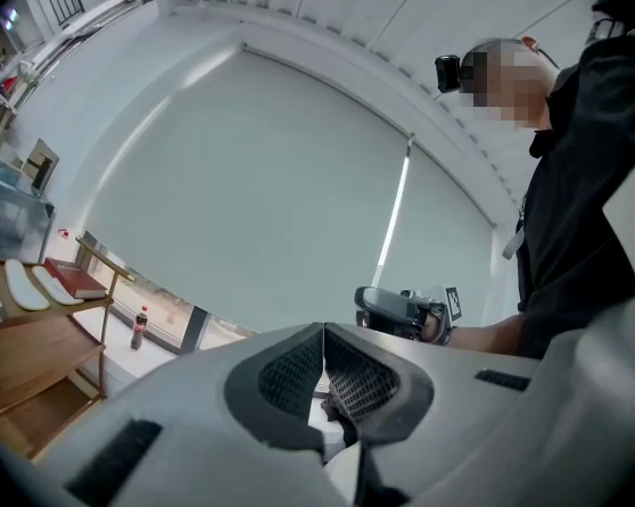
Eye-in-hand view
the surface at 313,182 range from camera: 91.1 centimetres
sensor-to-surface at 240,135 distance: 80.0 centimetres
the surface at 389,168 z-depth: 109.9 centimetres
